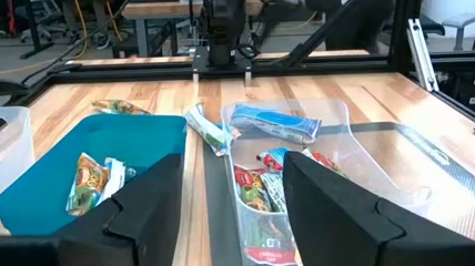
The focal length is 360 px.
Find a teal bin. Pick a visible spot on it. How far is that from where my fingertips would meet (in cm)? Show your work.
Where the fingertips would meet: pixel (236, 170), depth ≈ 11.0 cm
Teal bin: pixel (137, 139), depth ≈ 43.8 cm
Forward = object depth − fingertip depth = 43.8 − 11.0 = 32.8 cm
Right of the fingertips ≈ -9.0 cm
Down from the fingertips ≈ 1.9 cm
Distance = √(forward² + right² + down²) = √(32.8² + (-9.0)² + 1.9²) = 34.1 cm
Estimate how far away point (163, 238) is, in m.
0.079
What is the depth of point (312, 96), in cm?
64.5
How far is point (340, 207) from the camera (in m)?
0.070
